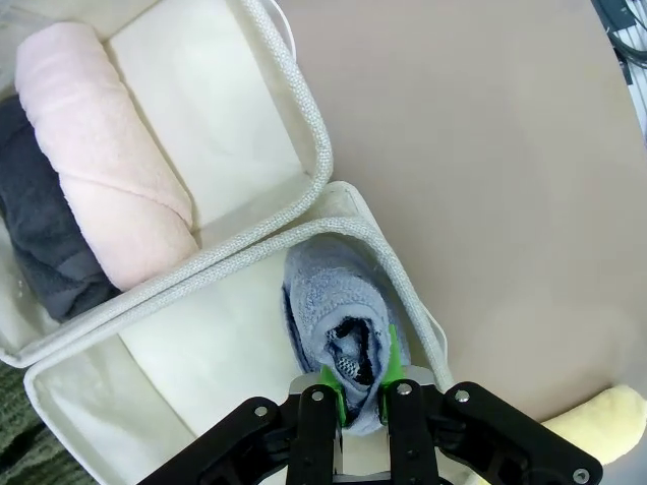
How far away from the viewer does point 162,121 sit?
256mm

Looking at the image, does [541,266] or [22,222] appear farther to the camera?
[541,266]

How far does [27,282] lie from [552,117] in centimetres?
50.6

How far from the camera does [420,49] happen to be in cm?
28.3

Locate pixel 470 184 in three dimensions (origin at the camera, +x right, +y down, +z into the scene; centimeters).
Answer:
(13.3, -5.3, 31.3)

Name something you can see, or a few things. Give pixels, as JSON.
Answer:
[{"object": "blue cone towel", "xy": [339, 294]}]

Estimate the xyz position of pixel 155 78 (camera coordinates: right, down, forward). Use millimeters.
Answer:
(-131, -129, 249)

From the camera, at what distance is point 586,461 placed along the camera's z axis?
2.67 inches

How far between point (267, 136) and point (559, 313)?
0.367 m

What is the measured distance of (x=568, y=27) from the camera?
0.969 ft

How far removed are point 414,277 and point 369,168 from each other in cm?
10.4

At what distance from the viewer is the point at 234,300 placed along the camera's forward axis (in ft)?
0.939

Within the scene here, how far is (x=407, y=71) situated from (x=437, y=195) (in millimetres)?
110

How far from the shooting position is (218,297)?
0.283m

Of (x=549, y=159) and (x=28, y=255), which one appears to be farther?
(x=549, y=159)

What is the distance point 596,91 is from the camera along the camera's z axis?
316 mm

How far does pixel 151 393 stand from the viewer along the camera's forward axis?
11.53 inches
